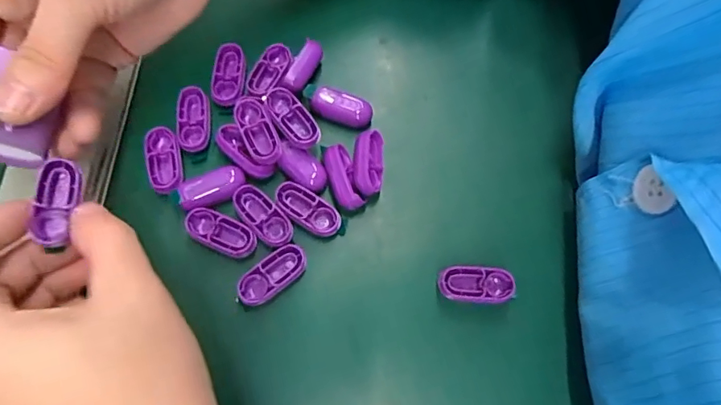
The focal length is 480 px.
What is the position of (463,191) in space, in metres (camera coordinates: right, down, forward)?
(0.063, -0.007, 0.295)

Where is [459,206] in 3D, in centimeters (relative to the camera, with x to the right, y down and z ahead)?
(6.1, 0.2, 29.6)

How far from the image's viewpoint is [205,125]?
0.242 m

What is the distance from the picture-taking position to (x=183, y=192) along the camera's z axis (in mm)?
226

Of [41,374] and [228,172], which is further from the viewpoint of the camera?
[228,172]

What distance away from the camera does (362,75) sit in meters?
0.303

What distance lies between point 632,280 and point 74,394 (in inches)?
7.61

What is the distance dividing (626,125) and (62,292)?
0.246 metres

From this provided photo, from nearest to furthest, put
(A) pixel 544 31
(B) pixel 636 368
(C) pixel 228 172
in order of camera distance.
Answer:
(B) pixel 636 368, (C) pixel 228 172, (A) pixel 544 31

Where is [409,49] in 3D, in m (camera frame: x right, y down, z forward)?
(0.030, -0.096, 0.300)

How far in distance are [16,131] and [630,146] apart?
242mm

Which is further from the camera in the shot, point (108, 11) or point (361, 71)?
point (361, 71)

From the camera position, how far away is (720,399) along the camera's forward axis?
13.1 cm

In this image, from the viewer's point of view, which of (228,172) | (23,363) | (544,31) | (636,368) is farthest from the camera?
(544,31)

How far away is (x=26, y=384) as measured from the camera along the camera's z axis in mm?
134

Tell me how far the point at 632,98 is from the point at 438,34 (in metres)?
0.131

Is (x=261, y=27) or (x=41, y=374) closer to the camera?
(x=41, y=374)

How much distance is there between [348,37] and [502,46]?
93 millimetres

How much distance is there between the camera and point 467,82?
11.58 inches

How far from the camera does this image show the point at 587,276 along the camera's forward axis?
0.206 metres

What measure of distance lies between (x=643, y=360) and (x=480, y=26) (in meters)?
0.207

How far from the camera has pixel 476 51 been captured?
0.292 m

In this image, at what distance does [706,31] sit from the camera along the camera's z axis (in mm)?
170
